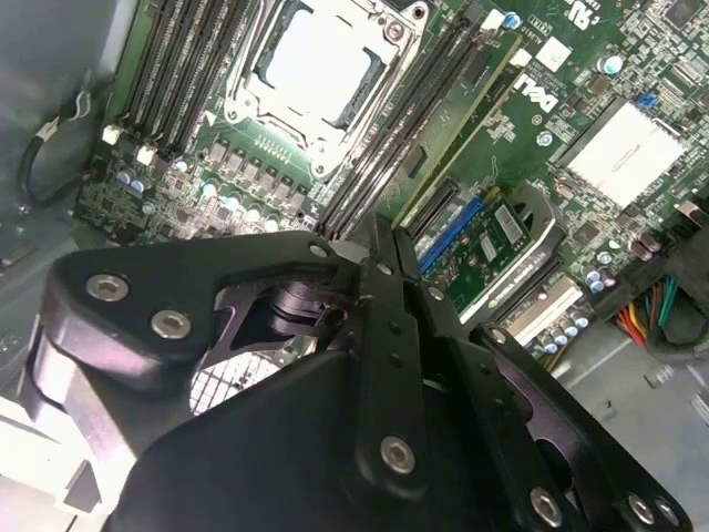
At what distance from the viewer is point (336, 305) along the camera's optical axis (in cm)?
12.2

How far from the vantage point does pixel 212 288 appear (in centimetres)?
8.5

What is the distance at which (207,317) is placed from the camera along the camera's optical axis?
7.8 cm

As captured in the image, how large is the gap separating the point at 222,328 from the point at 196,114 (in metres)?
0.181

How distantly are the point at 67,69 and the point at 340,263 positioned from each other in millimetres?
171

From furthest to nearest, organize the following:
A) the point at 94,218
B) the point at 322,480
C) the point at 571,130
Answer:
1. the point at 94,218
2. the point at 571,130
3. the point at 322,480

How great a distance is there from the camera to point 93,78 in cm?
22.5

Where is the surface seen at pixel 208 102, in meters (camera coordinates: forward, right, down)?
(0.238, -0.079, -0.087)

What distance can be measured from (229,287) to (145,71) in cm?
19.3

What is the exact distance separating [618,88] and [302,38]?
0.528ft

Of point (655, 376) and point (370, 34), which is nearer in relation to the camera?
point (370, 34)

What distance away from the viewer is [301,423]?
7.1cm

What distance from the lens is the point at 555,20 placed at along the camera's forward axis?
0.681 ft

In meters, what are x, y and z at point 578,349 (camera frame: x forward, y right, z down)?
(0.296, 0.153, 0.059)

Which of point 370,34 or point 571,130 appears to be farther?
point 571,130

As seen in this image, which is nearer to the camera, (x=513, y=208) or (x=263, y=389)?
(x=263, y=389)

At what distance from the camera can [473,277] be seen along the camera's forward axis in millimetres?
218

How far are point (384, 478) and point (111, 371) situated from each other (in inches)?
1.79

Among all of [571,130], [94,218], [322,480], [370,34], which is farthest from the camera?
[94,218]

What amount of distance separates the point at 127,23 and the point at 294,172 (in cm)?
11.1

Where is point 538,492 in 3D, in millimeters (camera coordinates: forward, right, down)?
(69, 29, 36)

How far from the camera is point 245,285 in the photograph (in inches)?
3.76

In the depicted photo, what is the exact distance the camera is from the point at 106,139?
0.234 m
